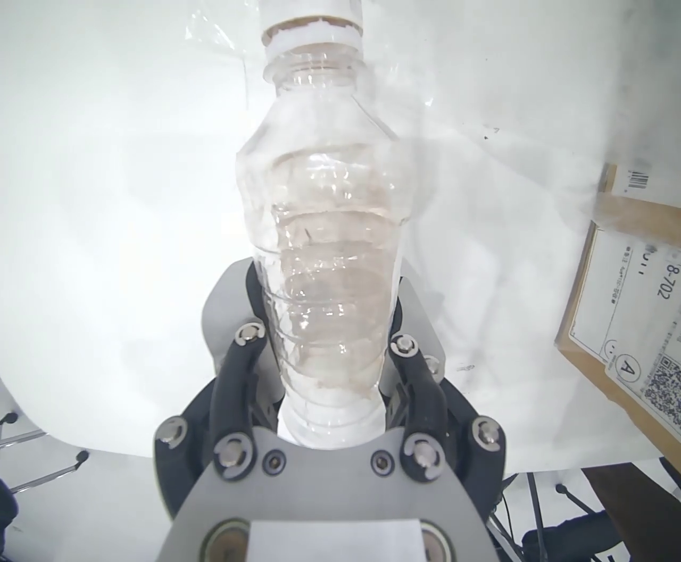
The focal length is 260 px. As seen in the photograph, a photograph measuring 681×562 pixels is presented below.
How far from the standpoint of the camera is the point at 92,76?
0.385 ft

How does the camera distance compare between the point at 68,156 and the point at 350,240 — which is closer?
the point at 350,240

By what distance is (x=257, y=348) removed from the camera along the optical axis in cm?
8.3

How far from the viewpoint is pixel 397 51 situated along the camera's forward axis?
0.368 ft

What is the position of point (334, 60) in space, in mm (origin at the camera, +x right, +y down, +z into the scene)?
(1, -66, 72)

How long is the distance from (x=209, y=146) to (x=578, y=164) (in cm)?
19.9

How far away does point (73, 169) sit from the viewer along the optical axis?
0.451 ft

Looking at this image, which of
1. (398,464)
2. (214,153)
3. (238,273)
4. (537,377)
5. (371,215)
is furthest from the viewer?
(537,377)

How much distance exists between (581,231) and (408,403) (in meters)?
0.159

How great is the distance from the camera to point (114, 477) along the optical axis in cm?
134.1

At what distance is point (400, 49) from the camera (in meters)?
0.112

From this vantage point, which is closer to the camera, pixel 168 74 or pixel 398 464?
pixel 398 464

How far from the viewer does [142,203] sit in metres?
0.146

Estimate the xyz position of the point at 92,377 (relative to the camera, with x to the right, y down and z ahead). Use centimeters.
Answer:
(-21.2, 8.4, 21.1)

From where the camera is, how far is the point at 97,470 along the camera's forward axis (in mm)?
1329

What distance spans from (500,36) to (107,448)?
1.510 feet

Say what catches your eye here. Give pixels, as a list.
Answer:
- clear plastic bottle (324,239)

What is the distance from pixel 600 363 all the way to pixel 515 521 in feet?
6.907
